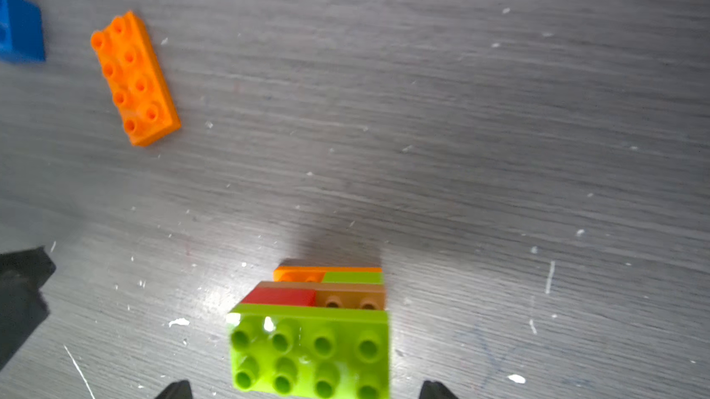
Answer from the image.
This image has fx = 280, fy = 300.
Query: In a mirror-image copy of this picture, where would the orange oblong brick located at (121, 45) be relative to the lime green brick located at (301, 352): left or right?
Result: right
Query: If horizontal pixel positions are counted from the image's right edge, is the orange oblong brick located at (121, 45)'s value smaller or larger than the gripper's?
Result: larger
